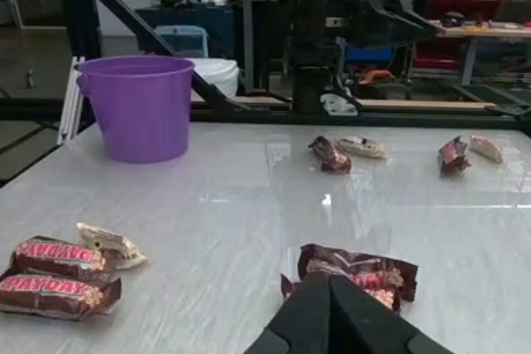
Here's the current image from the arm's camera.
(1) Which way should the dark brown-wrapped bar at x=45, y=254 slide to reach the farther side edge of the photo, right or left?
Solution: right
(2) Which half, top or bottom, does the dark brown-wrapped bar occupy after the frame is given a three-quarter turn anticlockwise?
Solution: top
